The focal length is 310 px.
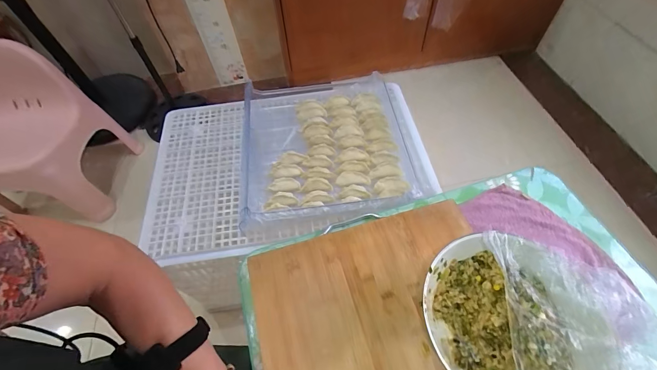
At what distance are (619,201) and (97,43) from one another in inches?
83.15

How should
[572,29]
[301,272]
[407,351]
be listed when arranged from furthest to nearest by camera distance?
[572,29], [301,272], [407,351]

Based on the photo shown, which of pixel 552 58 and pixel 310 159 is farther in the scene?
pixel 552 58

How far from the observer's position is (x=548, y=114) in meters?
1.39

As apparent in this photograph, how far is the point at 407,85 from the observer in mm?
1496

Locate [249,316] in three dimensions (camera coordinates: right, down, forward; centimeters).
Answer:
(-11.9, 19.7, 46.2)

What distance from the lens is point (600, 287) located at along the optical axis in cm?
34.7

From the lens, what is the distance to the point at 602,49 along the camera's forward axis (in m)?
1.17

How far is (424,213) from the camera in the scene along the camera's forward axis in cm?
51.3

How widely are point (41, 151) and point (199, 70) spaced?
63.1 centimetres

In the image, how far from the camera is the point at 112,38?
124.5 centimetres

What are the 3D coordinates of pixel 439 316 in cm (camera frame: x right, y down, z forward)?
(14.7, 17.4, 40.7)

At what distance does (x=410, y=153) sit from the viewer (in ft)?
2.44

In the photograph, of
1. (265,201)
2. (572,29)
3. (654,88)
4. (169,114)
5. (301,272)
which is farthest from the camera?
(572,29)

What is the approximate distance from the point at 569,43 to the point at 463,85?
1.349 feet

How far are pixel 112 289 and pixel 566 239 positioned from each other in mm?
623

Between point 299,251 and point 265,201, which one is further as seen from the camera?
point 265,201

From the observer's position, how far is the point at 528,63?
1.39m

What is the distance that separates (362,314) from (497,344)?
16.9 centimetres

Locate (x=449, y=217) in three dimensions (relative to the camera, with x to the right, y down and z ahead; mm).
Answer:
(198, 53, 502)

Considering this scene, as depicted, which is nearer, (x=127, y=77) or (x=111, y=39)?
(x=111, y=39)

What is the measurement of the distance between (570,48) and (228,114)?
1354mm

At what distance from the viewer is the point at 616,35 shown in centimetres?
112.1
